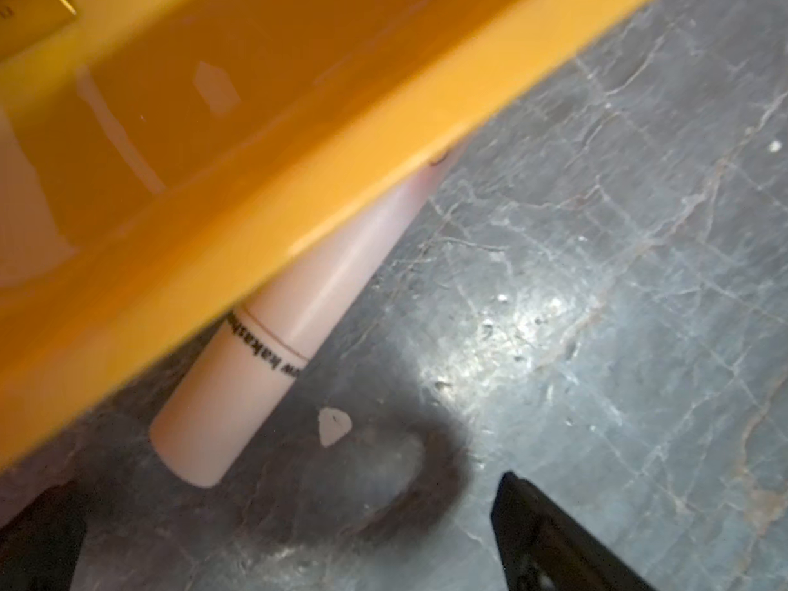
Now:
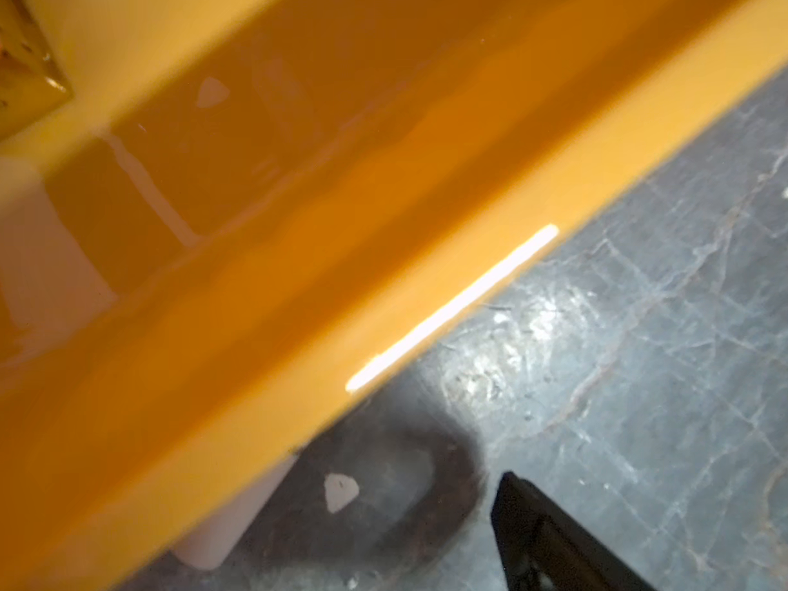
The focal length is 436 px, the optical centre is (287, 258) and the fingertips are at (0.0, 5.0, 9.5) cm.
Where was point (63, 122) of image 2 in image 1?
[65, 44]
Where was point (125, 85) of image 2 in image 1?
[128, 10]
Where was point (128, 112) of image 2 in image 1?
[128, 39]
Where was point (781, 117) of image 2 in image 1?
[770, 72]
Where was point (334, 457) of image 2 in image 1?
[327, 392]
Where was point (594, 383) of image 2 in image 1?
[583, 326]
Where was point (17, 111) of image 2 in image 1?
[22, 25]
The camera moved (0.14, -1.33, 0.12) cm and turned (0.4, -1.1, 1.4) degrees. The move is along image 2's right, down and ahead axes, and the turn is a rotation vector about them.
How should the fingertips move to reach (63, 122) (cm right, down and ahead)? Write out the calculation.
Match in image 1: (65, 44)
Lens distortion: small
With the camera's turn undone = (65, 44) rotated by (-0.4, 1.1, -1.4) degrees = (71, 55)
Shift in y = 55 - 122 = -67 px
Pixels from centre = 55 - 258 = -203 px
Depth = (focal length * move down - pixels from centre * move ahead) / shift = (436 * (-1.33) - (-203) * 0.12) / (-67) = (-579.88 - (-24.36)) / (-67) = -555.52 / (-67) = 8.3 cm
Right of the camera: about -4.3 cm
Down from the camera: about -2.4 cm
Offset = (right, down, depth) - fingertips = (-4.3, -2.4, 8.3) - (0.0, 5.0, 9.5) = (-4.3, -7.4, -1.2) cm
Between the fingers? no
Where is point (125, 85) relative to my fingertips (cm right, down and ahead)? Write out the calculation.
Match in image 1: (128, 10)
Lens distortion: small
With the camera's turn undone = (128, 10) rotated by (-0.4, 1.1, -1.4) degrees = (132, 20)
Shift in y = 20 - 85 = -65 px
Pixels from centre = 20 - 258 = -238 px
Depth = (focal length * move down - pixels from centre * move ahead) / shift = (436 * (-1.33) - (-238) * 0.12) / (-65) = (-579.88 - (-28.56)) / (-65) = -551.32 / (-65) = 8.5 cm
Right of the camera: about -3.2 cm
Down from the camera: about -3.2 cm
Offset = (right, down, depth) - fingertips = (-3.2, -3.2, 8.5) - (0.0, 5.0, 9.5) = (-3.2, -8.2, -1.0) cm
Between the fingers? no
